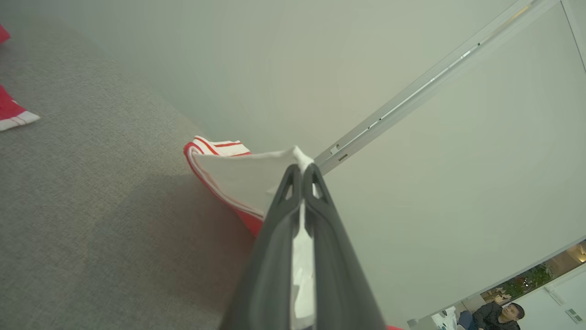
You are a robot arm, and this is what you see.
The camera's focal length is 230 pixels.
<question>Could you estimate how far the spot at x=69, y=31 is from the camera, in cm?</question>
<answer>Depth: 30.7 centimetres.</answer>
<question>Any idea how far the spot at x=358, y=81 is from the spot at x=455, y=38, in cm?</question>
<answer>About 28.3 centimetres, straight-line.</answer>
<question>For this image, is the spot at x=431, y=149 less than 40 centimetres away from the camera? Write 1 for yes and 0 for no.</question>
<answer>0</answer>
